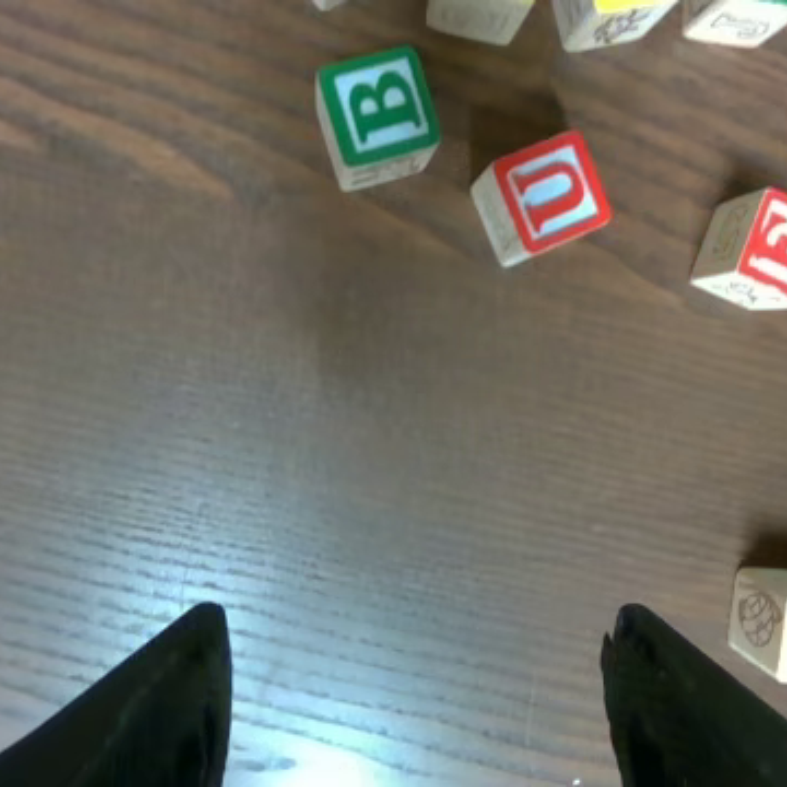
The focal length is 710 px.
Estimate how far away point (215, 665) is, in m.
0.089
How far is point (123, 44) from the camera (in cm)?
22.4
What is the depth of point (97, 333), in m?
0.228
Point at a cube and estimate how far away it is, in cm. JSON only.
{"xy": [377, 116], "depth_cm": 20.7}
